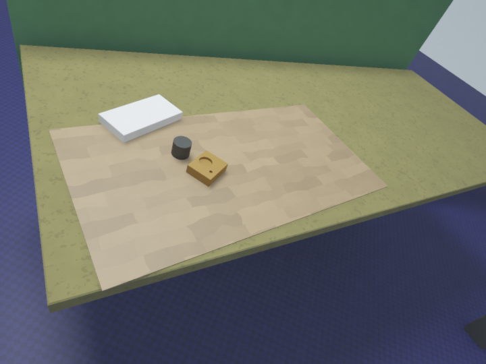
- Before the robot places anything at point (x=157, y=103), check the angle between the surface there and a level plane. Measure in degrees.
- 0 deg
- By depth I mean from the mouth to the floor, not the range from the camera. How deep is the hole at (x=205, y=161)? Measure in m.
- 0.006 m
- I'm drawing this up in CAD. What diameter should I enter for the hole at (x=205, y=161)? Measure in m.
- 0.027 m
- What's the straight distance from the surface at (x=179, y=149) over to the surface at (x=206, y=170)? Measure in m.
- 0.068 m
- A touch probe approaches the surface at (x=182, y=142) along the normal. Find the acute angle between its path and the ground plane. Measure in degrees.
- 90 deg
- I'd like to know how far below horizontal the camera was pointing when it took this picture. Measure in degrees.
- 43 deg
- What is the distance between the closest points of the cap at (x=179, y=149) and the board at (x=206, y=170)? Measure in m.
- 0.021 m
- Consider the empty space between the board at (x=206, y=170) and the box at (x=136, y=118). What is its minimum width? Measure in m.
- 0.119 m
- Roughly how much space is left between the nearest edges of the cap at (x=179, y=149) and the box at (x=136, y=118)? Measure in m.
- 0.065 m
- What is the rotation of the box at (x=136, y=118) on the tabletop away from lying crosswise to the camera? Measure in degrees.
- 52 deg
